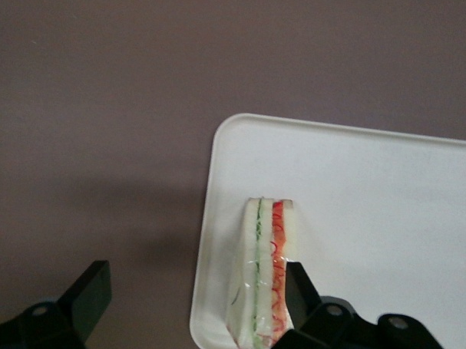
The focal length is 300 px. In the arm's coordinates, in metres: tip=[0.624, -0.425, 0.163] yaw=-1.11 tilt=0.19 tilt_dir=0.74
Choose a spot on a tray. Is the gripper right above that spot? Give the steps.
Tray: pixel (378, 195)
Spot straight below the gripper: (218, 218)
Offset right in the image ≈ 0.173 m
Offset up in the image ≈ 0.023 m
Image right, in the arm's axes = (cos(yaw), sin(yaw)) = (cos(-1.11), sin(-1.11)) = (0.445, -0.896)
Image up, in the arm's axes = (-sin(yaw), cos(yaw)) = (0.896, 0.445)
Move = offset right × image right + offset up × image up = 0.173 × (0.445, -0.896) + 0.023 × (0.896, 0.445) = (0.098, -0.145) m
New position = tip + move = (0.624, -0.425) + (0.098, -0.145) = (0.722, -0.570) m
Length of the move = √(0.098² + (-0.145)²) = 0.175 m
Lined up (within 0.02 m)? 0.175 ≥ 0.02, so no
